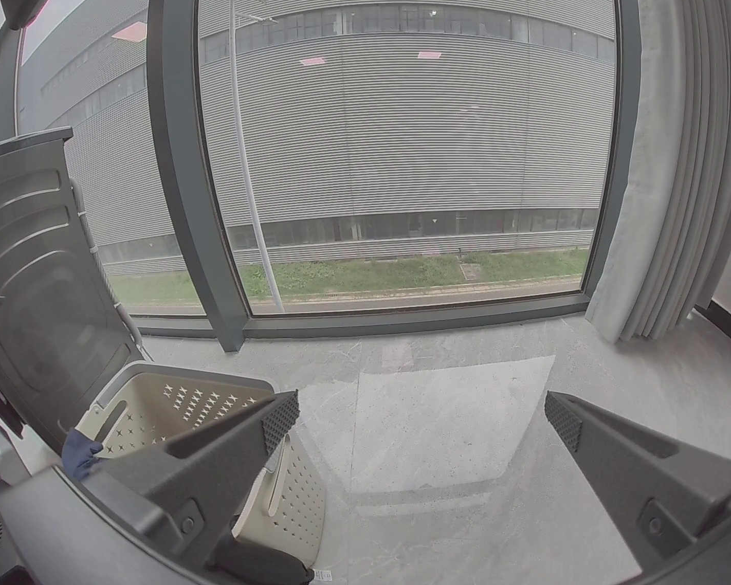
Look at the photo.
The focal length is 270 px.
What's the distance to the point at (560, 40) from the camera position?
The point at (560, 40) lies at roughly 470 millimetres from the camera.
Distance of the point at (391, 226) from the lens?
The z-distance from the camera to the point at (391, 226) is 862 millimetres.
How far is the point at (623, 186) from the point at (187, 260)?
In the real scene, the point at (623, 186) and the point at (187, 260) are separated by 1510 millimetres, point to point.
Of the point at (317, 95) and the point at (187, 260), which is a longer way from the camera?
Seen from the camera, of the point at (317, 95) and the point at (187, 260) the further one is the point at (187, 260).
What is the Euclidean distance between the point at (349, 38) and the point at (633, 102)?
Between the point at (349, 38) and the point at (633, 102), the distance is 953 millimetres.
